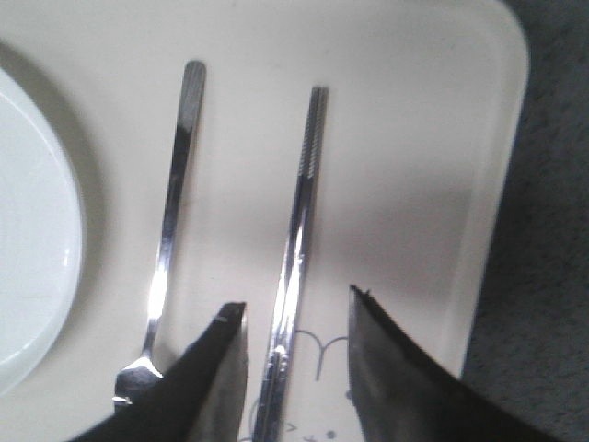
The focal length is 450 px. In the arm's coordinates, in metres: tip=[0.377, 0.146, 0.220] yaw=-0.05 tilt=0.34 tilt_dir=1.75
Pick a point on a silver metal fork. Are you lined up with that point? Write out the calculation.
Silver metal fork: at (140, 375)
Where the gripper would land: (318, 271)
Gap right in the image ≈ -0.083 m
Gap up in the image ≈ -0.045 m
Image right, in the arm's axes = (cos(yaw), sin(yaw)) = (cos(-0.05), sin(-0.05)) = (0.999, -0.050)
Image up, in the arm's axes = (-sin(yaw), cos(yaw)) = (0.050, 0.999)
Move = gap right · image right + gap up · image up = -0.083 · (0.999, -0.050) + (-0.045) · (0.050, 0.999) = (-0.085, -0.041) m
New position = tip + move = (0.377, 0.146) + (-0.085, -0.041) = (0.292, 0.105) m
Length of the move = √((-0.085)² + (-0.041)²) = 0.094 m
Lined up (within 0.02 m)? 0.094 ≥ 0.02, so no
